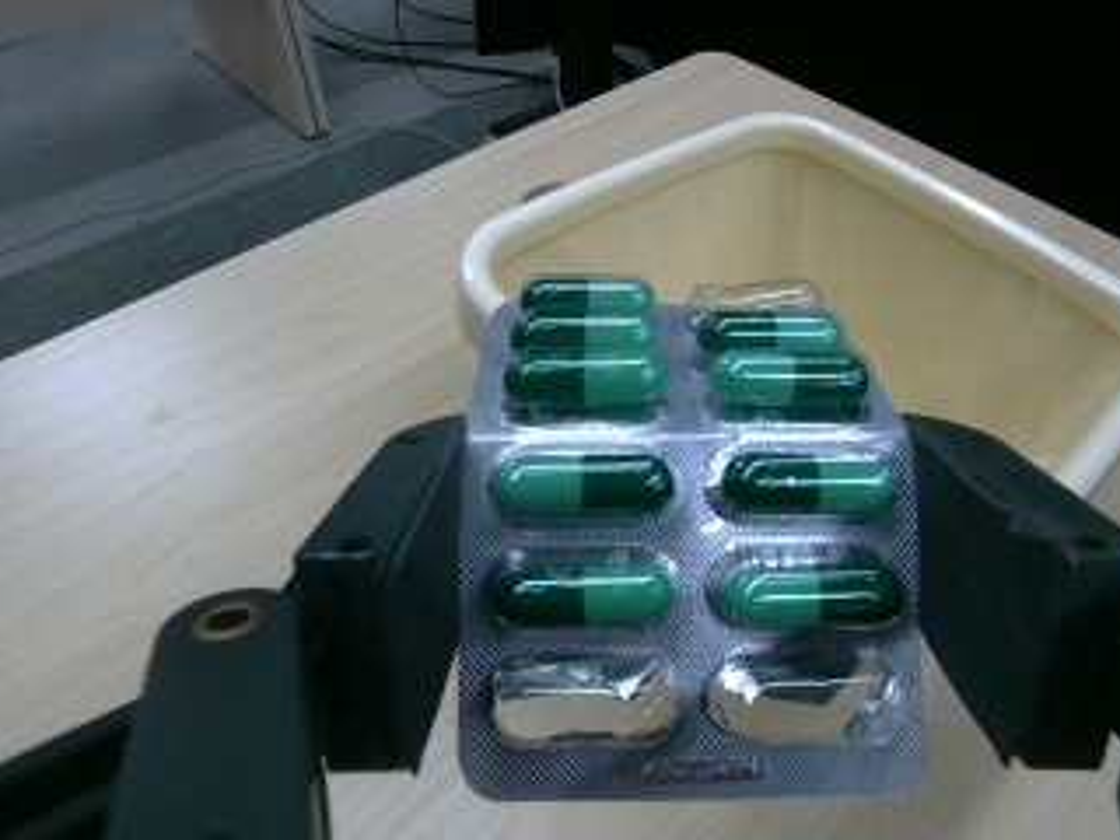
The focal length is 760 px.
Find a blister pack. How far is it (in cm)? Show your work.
Position in the image: (691, 575)
Endpoints: (463, 539), (915, 539)
Size in the image = 915 - 463 = 452 px
Actual size ≈ 5.4 cm
Distance = focal length · actual size / size in the image = 760 · 5.4 / 452 = 9.1 cm
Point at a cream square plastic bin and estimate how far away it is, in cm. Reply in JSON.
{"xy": [1016, 344], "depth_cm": 25.2}
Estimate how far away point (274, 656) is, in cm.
6.1
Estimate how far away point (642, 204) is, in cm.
25.0
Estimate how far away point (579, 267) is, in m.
0.246
